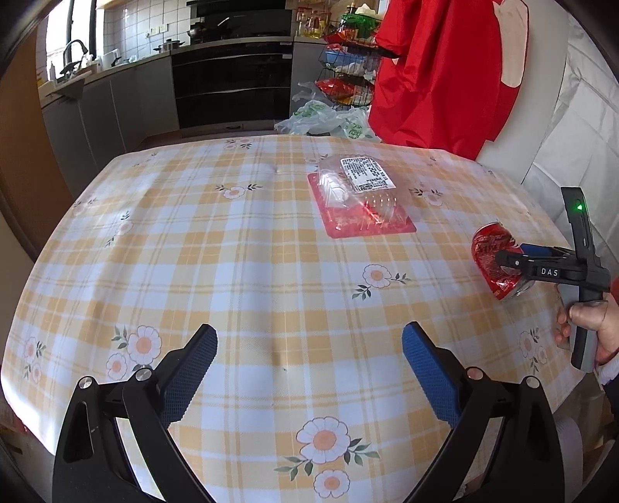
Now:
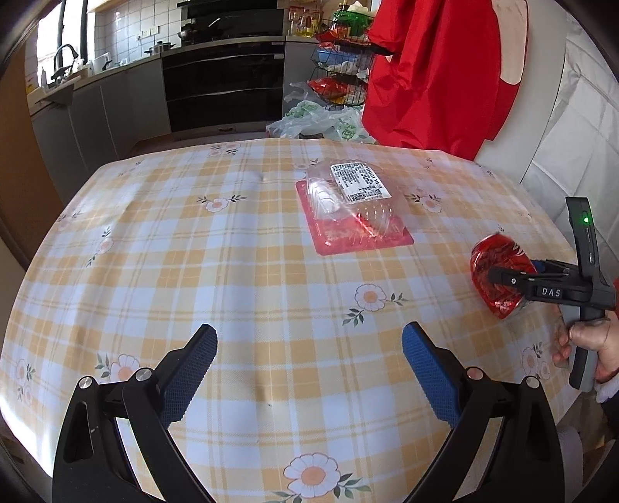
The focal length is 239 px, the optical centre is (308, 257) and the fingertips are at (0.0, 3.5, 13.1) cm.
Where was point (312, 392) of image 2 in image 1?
[324, 357]
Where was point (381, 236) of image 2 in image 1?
[386, 223]
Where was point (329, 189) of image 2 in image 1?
[339, 180]
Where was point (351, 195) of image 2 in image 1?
[359, 185]
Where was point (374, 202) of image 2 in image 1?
[380, 191]
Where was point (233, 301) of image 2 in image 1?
[252, 276]
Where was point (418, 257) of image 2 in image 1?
[420, 243]
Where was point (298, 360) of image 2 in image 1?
[311, 328]
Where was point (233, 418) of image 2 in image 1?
[249, 382]
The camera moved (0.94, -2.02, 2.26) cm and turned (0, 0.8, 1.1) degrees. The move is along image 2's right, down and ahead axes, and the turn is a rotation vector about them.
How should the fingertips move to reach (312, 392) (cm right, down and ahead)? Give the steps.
Match in image 1: (324, 357)
Lens distortion: too large to triangulate
Estimated depth ≈ 15.8 cm
Right of the camera ≈ 0.3 cm
Down from the camera ≈ 10.1 cm
Offset = (right, down, depth) - fingertips = (0.3, 10.1, 15.8) - (0.0, 3.5, 13.1) = (0.3, 6.6, 2.7) cm
Would the fingertips close on that exact spot? no
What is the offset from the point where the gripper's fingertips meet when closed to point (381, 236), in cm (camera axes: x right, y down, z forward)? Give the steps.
Match in image 1: (386, 223)
Lens distortion: too large to triangulate
Estimated depth ≈ 26.3 cm
Right of the camera ≈ 8.4 cm
Down from the camera ≈ -2.4 cm
Offset = (right, down, depth) - fingertips = (8.4, -2.4, 26.3) - (0.0, 3.5, 13.1) = (8.4, -5.9, 13.2) cm
Would the fingertips close on that exact spot? no
